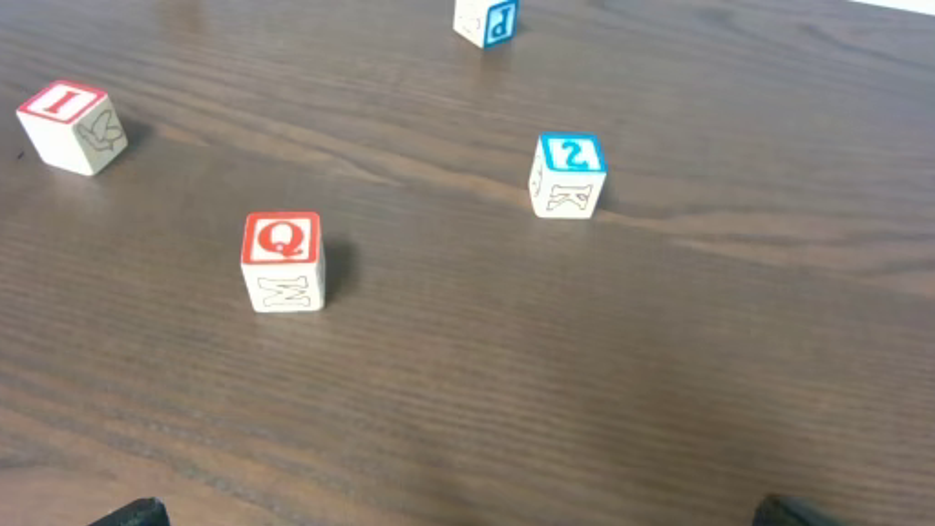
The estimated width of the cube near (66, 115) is 44 millimeters.
